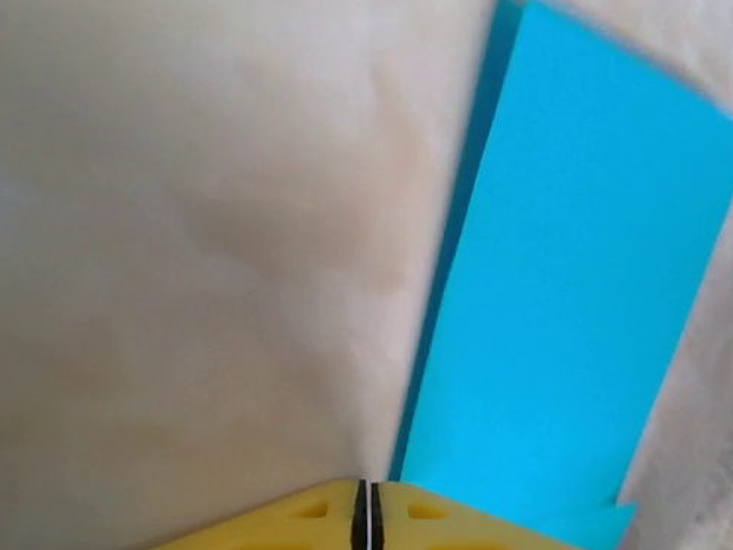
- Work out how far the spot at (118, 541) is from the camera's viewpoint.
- 0.07m
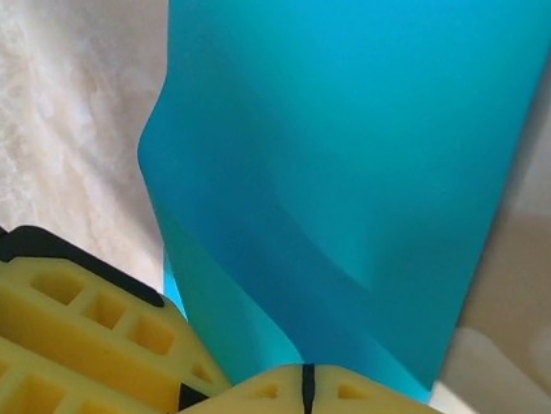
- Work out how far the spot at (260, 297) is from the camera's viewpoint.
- 0.13m
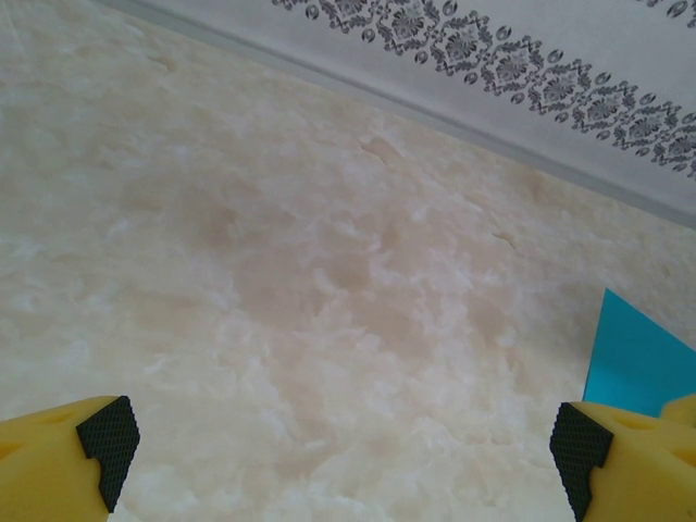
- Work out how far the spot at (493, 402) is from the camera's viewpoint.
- 0.35m
